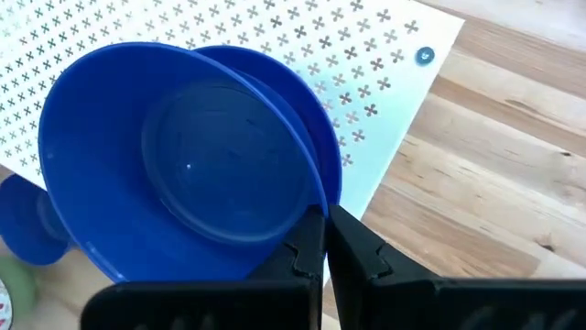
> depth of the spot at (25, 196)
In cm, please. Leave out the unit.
39.2
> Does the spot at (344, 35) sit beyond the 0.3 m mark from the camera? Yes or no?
No
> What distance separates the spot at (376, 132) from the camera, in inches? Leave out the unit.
6.6
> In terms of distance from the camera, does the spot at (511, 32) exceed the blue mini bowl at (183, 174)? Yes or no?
Yes
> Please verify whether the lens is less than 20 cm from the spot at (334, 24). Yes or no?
Yes
